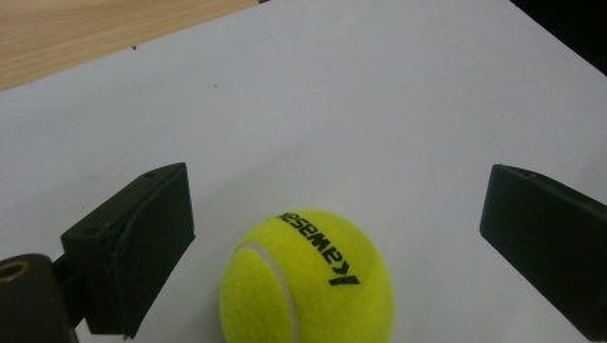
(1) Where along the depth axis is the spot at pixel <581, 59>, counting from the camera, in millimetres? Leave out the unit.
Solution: 339
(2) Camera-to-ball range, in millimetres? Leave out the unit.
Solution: 97
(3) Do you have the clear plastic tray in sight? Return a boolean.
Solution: False
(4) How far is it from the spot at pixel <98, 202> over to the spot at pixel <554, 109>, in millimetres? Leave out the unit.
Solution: 367
